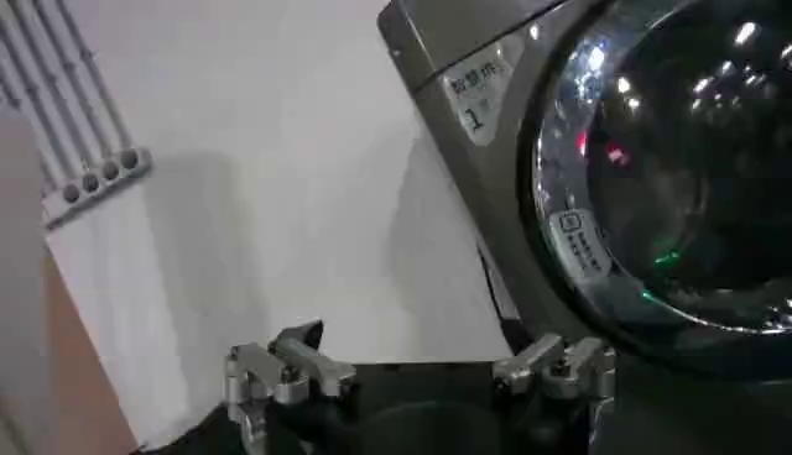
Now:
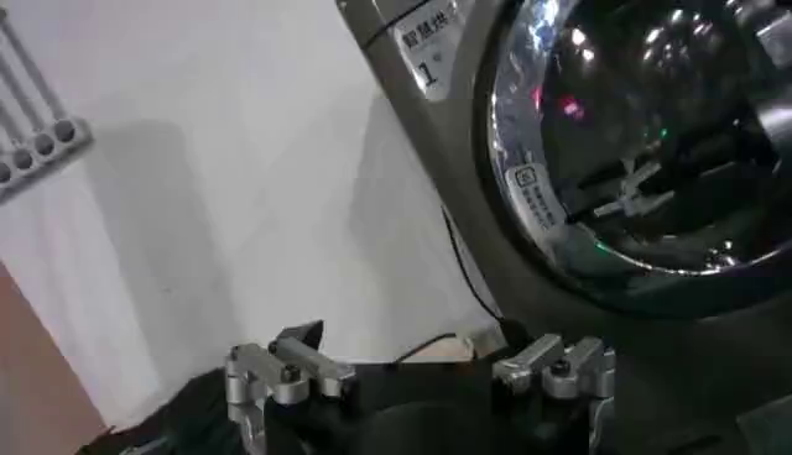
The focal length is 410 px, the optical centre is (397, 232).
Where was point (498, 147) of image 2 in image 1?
[541, 191]
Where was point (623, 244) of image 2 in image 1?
[672, 295]
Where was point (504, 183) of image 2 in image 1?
[547, 227]
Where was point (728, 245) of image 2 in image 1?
[790, 304]
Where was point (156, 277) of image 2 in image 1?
[196, 300]
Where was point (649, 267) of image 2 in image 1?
[703, 323]
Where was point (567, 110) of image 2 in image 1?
[612, 157]
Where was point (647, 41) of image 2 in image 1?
[695, 91]
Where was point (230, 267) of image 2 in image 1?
[267, 294]
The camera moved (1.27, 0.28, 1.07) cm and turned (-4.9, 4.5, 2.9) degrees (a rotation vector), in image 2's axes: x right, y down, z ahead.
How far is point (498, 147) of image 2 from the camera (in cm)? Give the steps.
Match in image 1: (541, 191)
Lens distortion: small
Without the rotation = (541, 191) rotated by (4.9, -4.5, -2.9) degrees = (504, 150)
Disparity in x = 504 − 498 = 6 px, too small to triangulate
Depth by eye ≈ 54.5 cm
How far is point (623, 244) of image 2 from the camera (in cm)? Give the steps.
Match in image 1: (672, 295)
Lens distortion: small
Without the rotation = (672, 295) rotated by (4.9, -4.5, -2.9) degrees = (627, 245)
Disparity in x = 627 − 623 = 4 px, too small to triangulate
Depth by eye ≈ 57.0 cm
